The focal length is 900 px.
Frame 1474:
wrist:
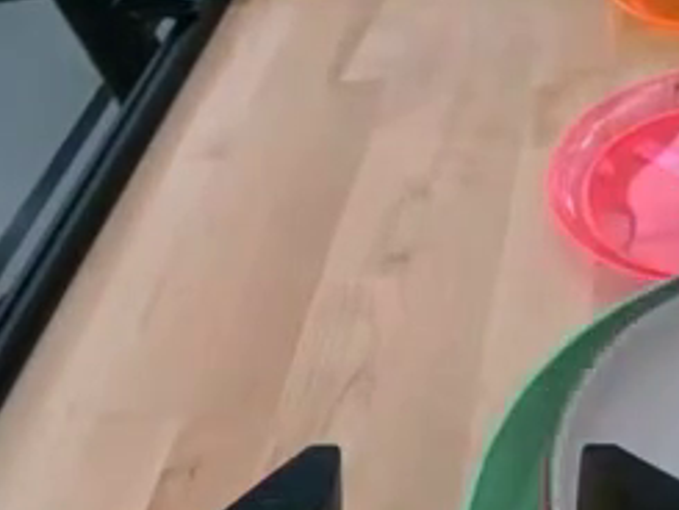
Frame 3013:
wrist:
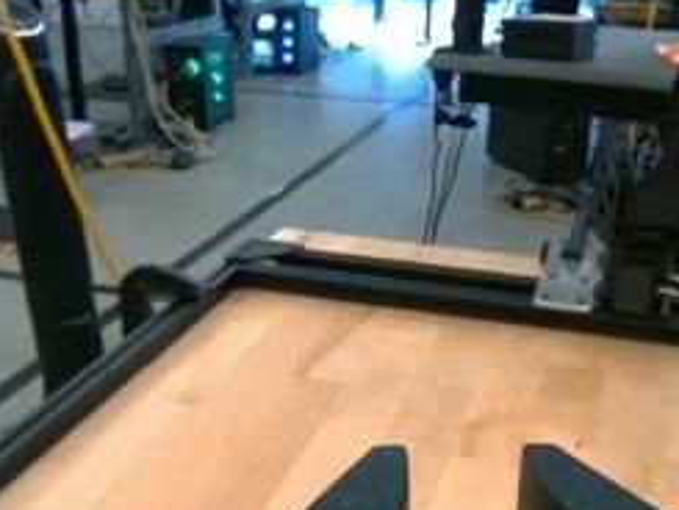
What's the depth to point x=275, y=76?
6430 millimetres
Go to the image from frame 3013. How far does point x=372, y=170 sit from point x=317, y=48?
1900 millimetres
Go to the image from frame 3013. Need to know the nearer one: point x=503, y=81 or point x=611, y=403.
point x=611, y=403
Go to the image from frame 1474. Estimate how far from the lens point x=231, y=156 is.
588 millimetres
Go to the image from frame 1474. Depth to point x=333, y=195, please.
531 millimetres
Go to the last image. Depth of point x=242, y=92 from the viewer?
6072 millimetres
